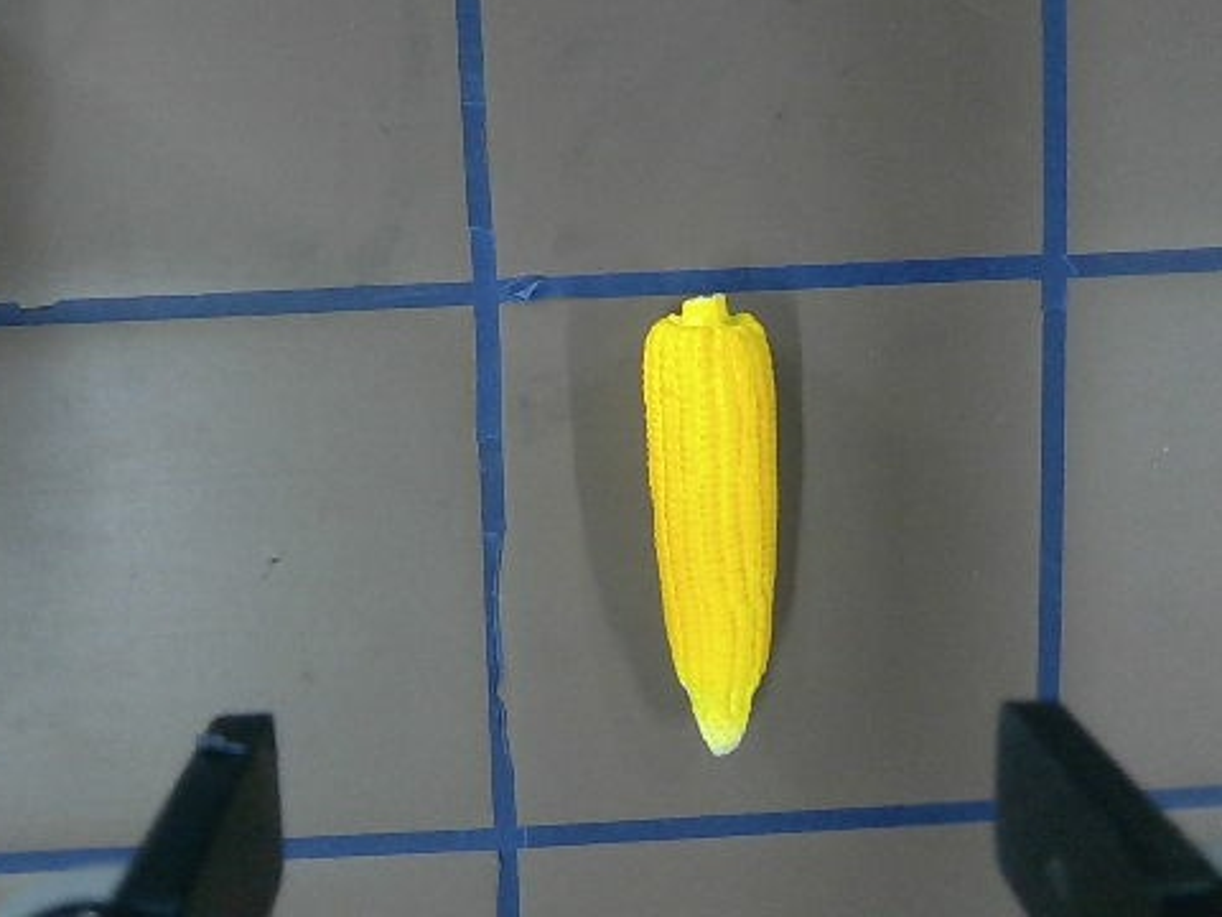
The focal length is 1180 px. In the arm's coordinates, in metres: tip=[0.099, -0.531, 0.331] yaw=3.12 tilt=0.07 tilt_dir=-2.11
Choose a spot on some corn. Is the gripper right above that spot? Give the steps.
Corn: pixel (709, 375)
Where the gripper would land: (553, 412)
Error right in the image ≈ 0.059 m
Error up in the image ≈ 0.018 m
Image right, in the arm's axes = (cos(yaw), sin(yaw)) = (cos(3.12), sin(3.12)) = (-1.000, 0.022)
Image up, in the arm's axes = (-sin(yaw), cos(yaw)) = (-0.022, -1.000)
Move = error right · image right + error up · image up = 0.059 · (-1.000, 0.022) + 0.018 · (-0.022, -1.000) = (-0.059, -0.017) m
Target = tip + move = (0.099, -0.531) + (-0.059, -0.017) = (0.040, -0.548) m
Distance to move = √((-0.059)² + (-0.017)²) = 0.061 m
Lined up (within 0.02 m)? 0.061 ≥ 0.02, so no
